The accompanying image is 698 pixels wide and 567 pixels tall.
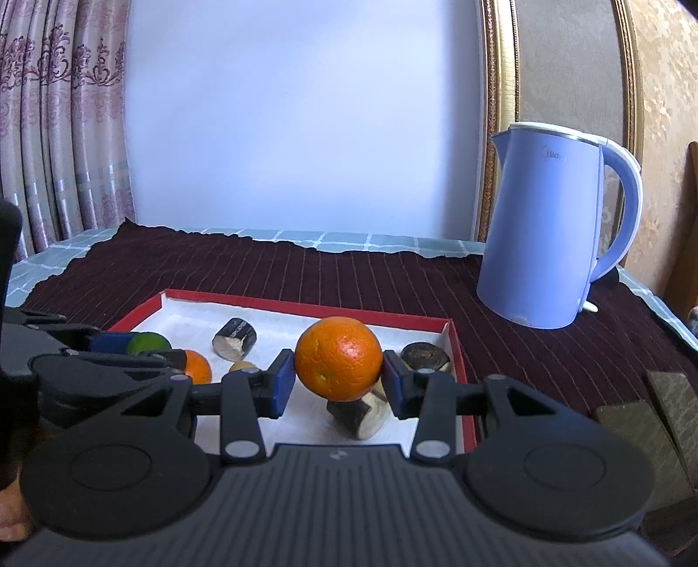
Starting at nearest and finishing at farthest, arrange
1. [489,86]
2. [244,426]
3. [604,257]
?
[244,426], [604,257], [489,86]

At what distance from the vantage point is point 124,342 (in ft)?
0.618

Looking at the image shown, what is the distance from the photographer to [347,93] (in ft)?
2.436

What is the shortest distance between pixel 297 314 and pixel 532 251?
0.268 meters

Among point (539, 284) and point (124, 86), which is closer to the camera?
point (539, 284)

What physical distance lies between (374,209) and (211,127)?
1.860 ft

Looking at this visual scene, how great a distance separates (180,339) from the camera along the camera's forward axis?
12.24 inches

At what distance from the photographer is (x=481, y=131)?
63.6 centimetres

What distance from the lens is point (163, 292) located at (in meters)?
0.338

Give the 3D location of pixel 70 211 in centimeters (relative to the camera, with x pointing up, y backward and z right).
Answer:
(22.1, -80.6, -90.3)

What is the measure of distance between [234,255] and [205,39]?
31.26 inches

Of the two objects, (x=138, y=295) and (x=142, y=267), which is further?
(x=142, y=267)

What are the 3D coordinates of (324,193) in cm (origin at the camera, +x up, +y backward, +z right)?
(22.9, -87.3, -3.7)

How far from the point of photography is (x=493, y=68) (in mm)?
522

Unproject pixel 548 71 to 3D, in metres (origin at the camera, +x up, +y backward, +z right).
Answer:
(0.451, -0.494, 0.462)

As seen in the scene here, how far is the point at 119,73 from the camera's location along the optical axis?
873 mm

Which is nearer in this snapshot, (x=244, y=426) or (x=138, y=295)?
(x=244, y=426)

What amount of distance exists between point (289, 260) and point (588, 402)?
44.3cm

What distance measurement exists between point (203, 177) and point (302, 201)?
358mm

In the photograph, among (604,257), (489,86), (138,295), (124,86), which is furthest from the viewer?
(124,86)

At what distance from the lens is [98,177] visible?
0.960 m

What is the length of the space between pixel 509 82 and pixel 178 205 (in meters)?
1.062

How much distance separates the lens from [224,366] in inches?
10.99
